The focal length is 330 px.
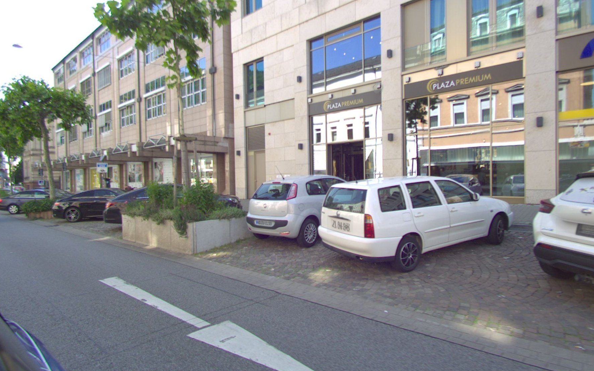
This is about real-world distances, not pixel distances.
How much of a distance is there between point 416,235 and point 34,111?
19.1 meters

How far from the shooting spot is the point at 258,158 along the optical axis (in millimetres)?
19242

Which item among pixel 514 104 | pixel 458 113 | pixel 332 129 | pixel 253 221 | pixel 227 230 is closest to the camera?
pixel 253 221

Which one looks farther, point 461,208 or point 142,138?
point 142,138

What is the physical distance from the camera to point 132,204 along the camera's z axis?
9.67m

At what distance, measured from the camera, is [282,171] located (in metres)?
17.7

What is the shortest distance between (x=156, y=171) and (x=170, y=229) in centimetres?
2187

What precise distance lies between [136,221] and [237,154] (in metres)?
11.2

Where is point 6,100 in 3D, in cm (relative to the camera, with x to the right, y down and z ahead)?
(-1500, -427, 1731)

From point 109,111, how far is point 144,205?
29.4m

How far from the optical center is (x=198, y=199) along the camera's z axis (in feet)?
27.0

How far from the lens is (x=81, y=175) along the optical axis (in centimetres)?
4088

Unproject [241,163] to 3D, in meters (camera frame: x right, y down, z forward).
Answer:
(-3.30, -1.25, 19.88)

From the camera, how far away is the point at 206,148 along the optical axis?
64.8 feet

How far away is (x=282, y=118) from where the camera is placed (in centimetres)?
1768

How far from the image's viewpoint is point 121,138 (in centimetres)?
3112

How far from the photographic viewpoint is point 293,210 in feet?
22.7

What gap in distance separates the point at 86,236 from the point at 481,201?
38.5 feet

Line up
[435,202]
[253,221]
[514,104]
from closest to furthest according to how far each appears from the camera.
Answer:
[435,202] < [253,221] < [514,104]

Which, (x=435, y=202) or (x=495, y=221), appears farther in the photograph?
(x=495, y=221)

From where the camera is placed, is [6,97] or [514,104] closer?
[6,97]

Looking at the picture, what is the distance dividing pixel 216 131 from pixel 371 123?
24.6 metres

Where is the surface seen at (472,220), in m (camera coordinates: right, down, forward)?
(3.11, 0.61, 5.88)
